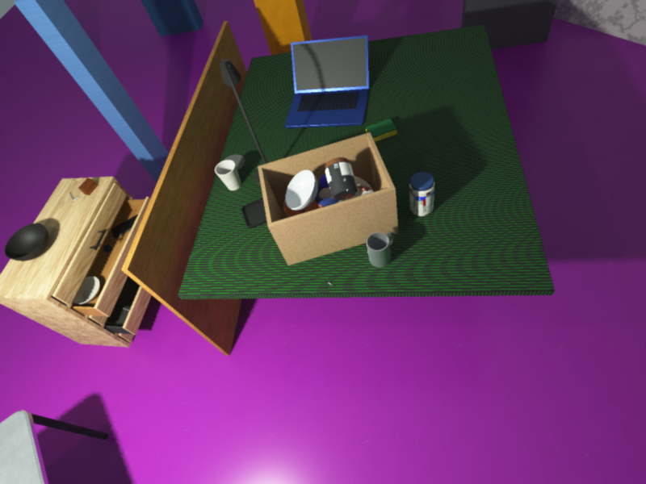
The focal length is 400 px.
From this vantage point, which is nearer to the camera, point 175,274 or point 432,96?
point 175,274

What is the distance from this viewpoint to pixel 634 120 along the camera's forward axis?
84.46 inches

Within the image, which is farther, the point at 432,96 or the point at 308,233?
the point at 432,96

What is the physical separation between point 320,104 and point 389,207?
0.777 metres

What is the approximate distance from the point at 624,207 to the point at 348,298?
1.365m

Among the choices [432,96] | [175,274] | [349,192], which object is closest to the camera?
[349,192]

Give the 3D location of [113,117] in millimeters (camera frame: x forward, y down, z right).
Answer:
(2145, -672, -1128)

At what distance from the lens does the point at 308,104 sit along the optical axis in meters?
1.767

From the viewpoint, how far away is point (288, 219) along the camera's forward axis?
3.765 feet

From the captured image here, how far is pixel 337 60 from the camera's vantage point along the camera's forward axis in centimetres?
173.9

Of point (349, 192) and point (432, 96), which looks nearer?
point (349, 192)

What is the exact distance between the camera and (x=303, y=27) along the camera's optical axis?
240.4 cm

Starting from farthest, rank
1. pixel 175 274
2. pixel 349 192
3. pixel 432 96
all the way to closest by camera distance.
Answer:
pixel 432 96
pixel 175 274
pixel 349 192

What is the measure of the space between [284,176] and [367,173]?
11.74 inches

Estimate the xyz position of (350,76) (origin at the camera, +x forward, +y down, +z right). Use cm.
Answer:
(174.9, -72.9, 11.9)

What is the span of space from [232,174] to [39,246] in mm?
848

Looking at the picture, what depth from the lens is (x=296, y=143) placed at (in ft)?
5.442

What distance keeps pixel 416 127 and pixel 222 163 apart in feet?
2.532

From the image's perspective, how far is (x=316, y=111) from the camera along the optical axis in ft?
5.673

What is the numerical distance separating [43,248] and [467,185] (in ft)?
5.473

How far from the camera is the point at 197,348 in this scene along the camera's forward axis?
1.895 meters

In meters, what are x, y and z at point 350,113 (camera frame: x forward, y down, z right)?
(1.679, -0.543, 0.117)

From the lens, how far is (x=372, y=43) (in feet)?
6.425
